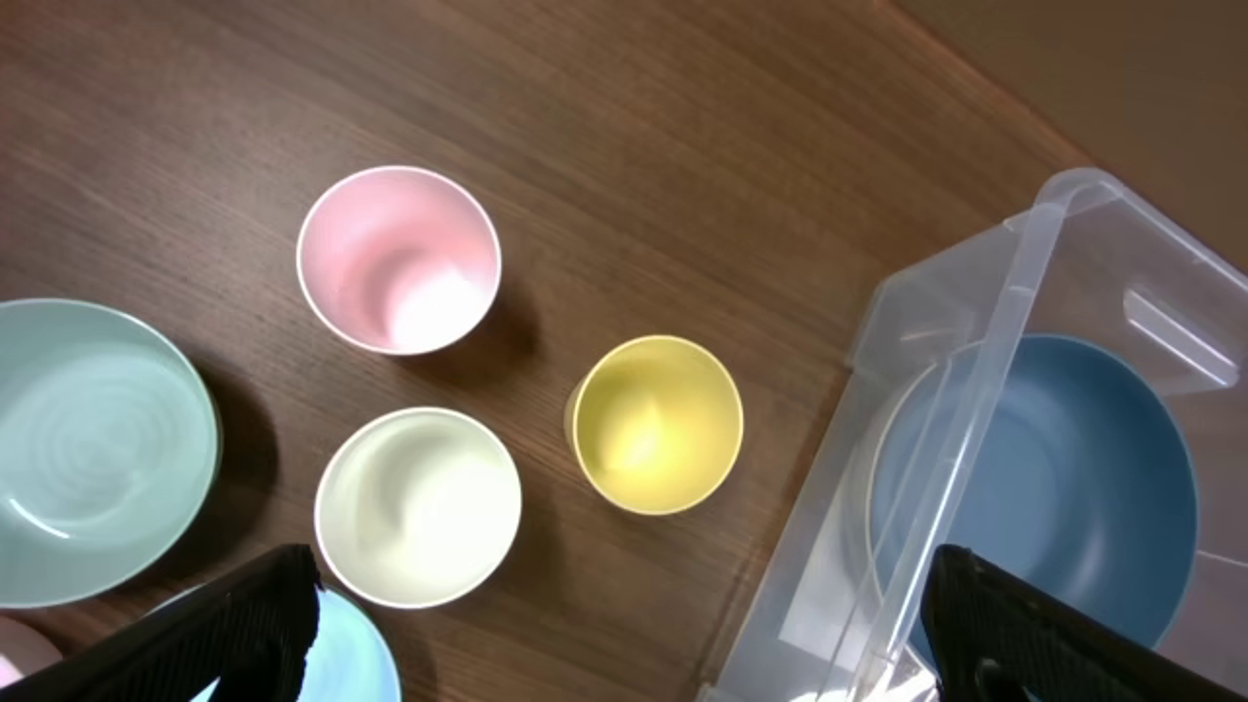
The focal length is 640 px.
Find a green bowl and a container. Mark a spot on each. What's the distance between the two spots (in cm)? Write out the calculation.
Green bowl: pixel (110, 435), depth ≈ 29.0 cm
Container: pixel (1089, 272), depth ≈ 32.4 cm
Difference in the image plane ≈ 48.5 cm
Depth difference = 32.4 - 29.0 = 3.4 cm
Total distance = √(difference in the image plane² + depth difference²) = √(48.5² + 3.4²) = 48.6 cm
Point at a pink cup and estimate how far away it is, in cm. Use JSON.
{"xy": [400, 256], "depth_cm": 32.7}
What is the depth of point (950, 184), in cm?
42.9
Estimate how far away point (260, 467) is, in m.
0.31
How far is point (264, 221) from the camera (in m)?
0.32
